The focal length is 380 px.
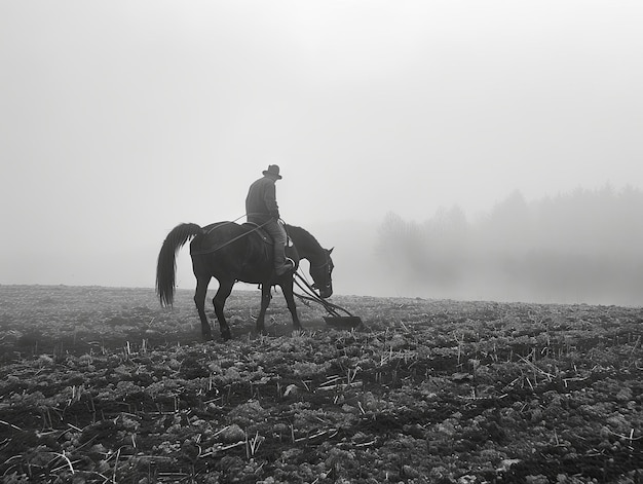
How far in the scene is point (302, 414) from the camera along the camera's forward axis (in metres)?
4.11

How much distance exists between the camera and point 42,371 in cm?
548

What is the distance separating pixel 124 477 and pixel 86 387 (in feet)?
7.67

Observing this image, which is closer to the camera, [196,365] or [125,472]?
[125,472]

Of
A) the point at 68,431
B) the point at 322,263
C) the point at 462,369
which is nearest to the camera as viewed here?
the point at 68,431

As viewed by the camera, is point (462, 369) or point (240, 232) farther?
point (240, 232)

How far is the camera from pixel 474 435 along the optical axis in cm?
357

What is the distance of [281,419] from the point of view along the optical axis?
4.04m

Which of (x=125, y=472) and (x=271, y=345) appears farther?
(x=271, y=345)

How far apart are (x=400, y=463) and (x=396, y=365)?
2.37 m

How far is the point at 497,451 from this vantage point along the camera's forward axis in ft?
10.8

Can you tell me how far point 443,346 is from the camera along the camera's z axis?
6535 mm

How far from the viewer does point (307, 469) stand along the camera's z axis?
123 inches

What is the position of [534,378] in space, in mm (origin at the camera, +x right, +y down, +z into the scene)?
(2652, 1700, 4695)

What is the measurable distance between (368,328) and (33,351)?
633cm

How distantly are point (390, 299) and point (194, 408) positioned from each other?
13096 millimetres

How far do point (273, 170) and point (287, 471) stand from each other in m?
7.29

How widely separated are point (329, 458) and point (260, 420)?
1076 millimetres

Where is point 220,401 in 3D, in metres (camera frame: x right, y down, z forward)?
(-1.20, 1.89, 4.48)

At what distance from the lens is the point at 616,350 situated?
5762mm

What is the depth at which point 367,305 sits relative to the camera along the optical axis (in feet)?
42.2

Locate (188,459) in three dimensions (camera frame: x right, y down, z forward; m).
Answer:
(-1.16, 1.90, 3.29)

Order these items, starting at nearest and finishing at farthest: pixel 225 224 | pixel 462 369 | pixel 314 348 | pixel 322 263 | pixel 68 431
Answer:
1. pixel 68 431
2. pixel 462 369
3. pixel 314 348
4. pixel 225 224
5. pixel 322 263
